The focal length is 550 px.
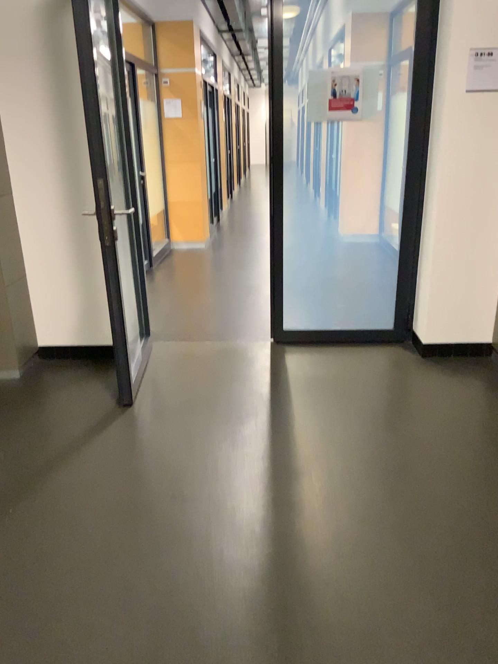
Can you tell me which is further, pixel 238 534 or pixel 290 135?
pixel 290 135

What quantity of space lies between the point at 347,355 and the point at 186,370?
42.8 inches

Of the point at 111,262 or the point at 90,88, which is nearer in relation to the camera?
the point at 90,88

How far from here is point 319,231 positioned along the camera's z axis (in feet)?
11.8

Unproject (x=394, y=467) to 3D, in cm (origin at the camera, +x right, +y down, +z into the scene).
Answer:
(65, 63, 245)

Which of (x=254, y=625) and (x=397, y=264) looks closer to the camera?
(x=254, y=625)

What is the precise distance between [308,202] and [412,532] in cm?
216

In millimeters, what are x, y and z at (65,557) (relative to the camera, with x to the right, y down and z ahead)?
(-654, 832, 1963)

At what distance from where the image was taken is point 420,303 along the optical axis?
3.57m

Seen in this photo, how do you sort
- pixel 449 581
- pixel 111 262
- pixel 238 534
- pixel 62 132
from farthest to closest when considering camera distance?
pixel 62 132 → pixel 111 262 → pixel 238 534 → pixel 449 581

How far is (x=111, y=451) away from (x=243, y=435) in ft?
2.11

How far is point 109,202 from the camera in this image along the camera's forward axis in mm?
2672

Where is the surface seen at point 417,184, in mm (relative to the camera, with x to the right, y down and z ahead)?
(1063, -881, 3445)

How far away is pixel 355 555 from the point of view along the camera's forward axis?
1.94 metres

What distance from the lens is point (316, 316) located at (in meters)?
3.86

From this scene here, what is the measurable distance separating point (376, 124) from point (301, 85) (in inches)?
20.3

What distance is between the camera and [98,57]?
2449mm

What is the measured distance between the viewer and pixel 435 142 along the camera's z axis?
10.9 ft

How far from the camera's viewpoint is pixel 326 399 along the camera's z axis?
3102 mm

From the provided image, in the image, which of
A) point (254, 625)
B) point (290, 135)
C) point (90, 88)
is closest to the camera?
point (254, 625)

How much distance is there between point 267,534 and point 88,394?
158 centimetres

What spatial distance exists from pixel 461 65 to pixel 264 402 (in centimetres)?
216

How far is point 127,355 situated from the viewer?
3352 millimetres
